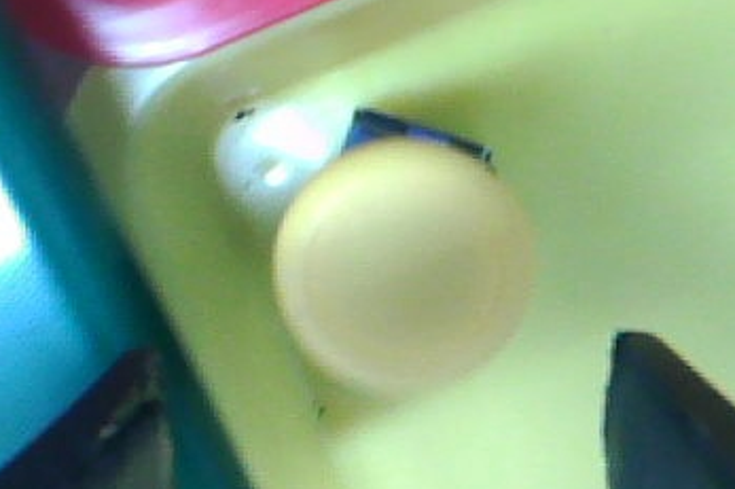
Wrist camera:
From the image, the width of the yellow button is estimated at 3.7cm.
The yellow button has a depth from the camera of 15.0cm.
